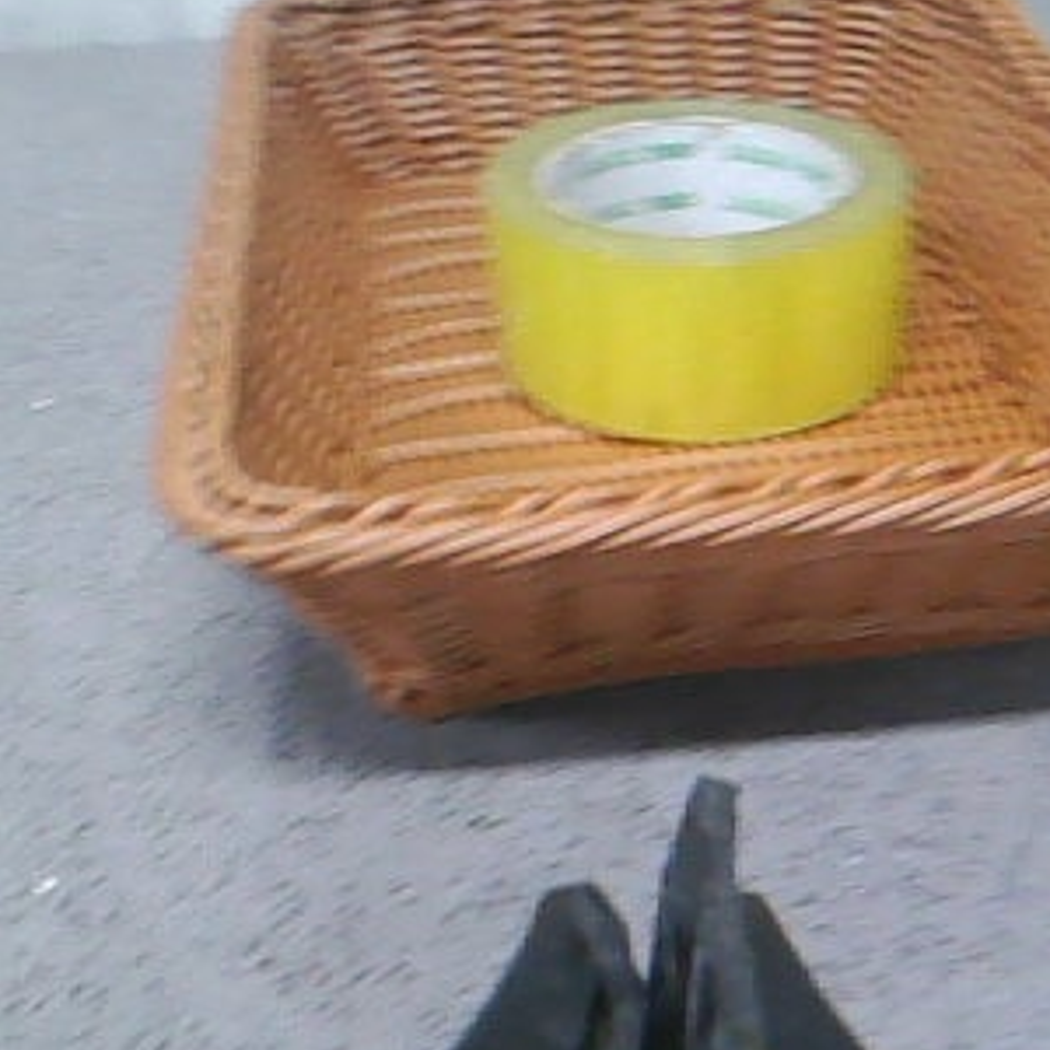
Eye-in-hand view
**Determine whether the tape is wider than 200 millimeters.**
No

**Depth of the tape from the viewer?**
401 millimeters

